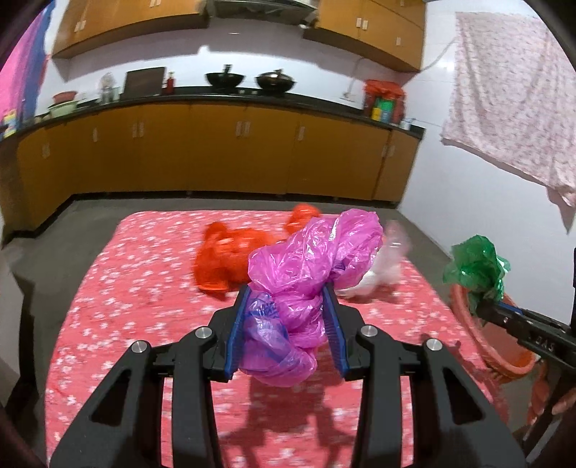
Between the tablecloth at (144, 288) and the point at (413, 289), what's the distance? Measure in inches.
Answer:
15.8 inches
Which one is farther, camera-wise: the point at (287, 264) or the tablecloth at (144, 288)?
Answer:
the tablecloth at (144, 288)
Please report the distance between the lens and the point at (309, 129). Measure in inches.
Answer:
57.0 inches
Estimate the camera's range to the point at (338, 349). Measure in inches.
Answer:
2.7 inches
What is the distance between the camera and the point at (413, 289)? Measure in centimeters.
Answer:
31.5 centimeters
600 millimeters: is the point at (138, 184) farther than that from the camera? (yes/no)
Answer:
yes
